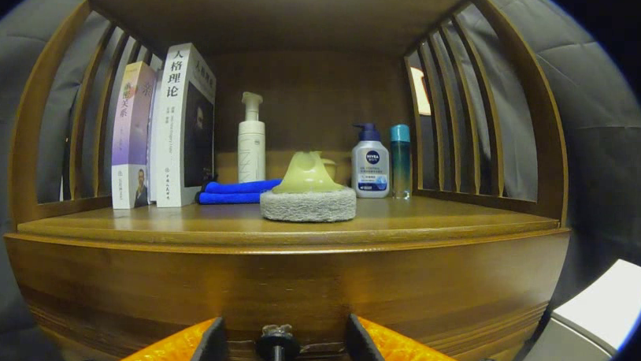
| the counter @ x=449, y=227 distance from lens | 0.153m. |
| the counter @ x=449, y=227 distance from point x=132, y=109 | 0.374m. |
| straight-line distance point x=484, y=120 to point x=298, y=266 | 0.341m. |
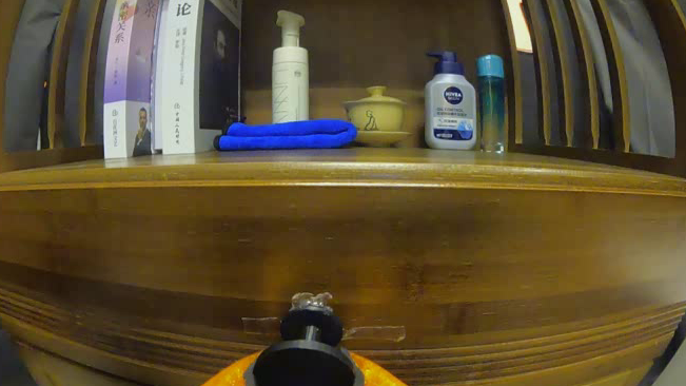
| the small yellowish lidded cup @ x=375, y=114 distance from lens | 0.391m. |
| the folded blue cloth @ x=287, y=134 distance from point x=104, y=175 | 0.207m. |
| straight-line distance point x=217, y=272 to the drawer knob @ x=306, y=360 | 0.064m. |
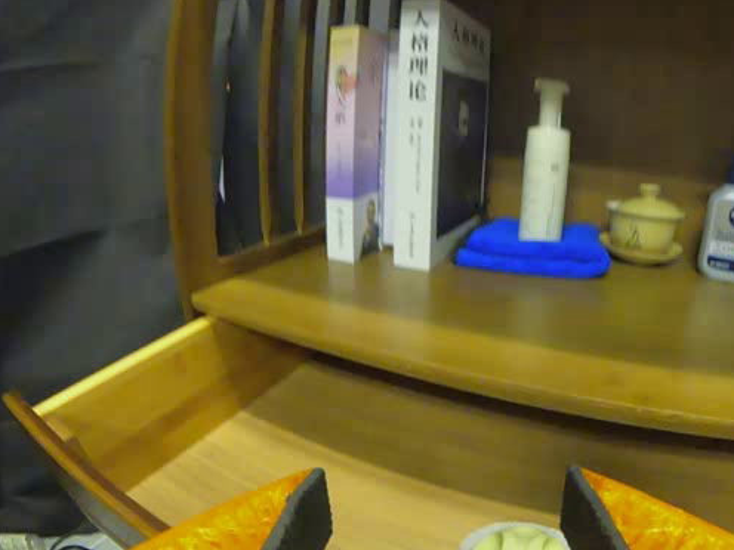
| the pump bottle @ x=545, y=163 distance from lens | 0.422m. |
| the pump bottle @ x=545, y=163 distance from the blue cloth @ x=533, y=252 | 0.104m. |
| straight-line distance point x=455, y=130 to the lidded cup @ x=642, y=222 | 0.200m. |
